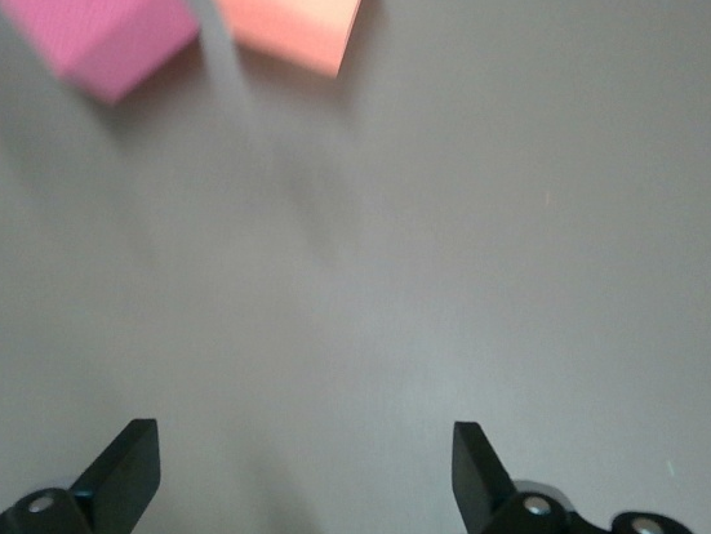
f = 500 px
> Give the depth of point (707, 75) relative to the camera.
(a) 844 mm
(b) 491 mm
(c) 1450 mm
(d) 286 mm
d
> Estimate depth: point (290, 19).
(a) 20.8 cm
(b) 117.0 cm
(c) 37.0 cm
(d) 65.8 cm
a
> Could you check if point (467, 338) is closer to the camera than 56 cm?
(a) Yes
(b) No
a
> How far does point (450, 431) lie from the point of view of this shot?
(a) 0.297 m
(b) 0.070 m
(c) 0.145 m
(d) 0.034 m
a
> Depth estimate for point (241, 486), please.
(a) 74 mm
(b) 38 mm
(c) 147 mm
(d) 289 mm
d
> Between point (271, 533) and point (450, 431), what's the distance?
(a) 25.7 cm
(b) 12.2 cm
b
